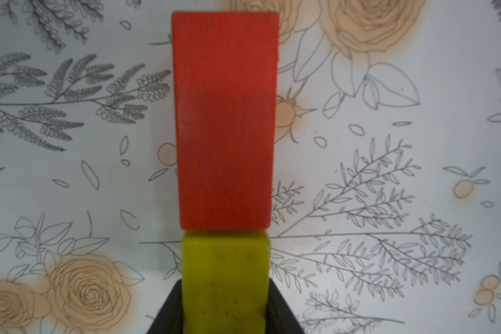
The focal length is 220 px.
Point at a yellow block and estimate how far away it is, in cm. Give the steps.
Location: (225, 258)
Opposite edges: (182, 296), (267, 296)
Span in pixels = 267 - 182 = 85 px
Actual span: about 2.8 cm
Depth = focal length * actual span / span in pixels = 220 * 2.8 / 85 = 7.2 cm
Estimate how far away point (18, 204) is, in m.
0.101
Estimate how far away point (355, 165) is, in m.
0.098
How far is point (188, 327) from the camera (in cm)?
7.6
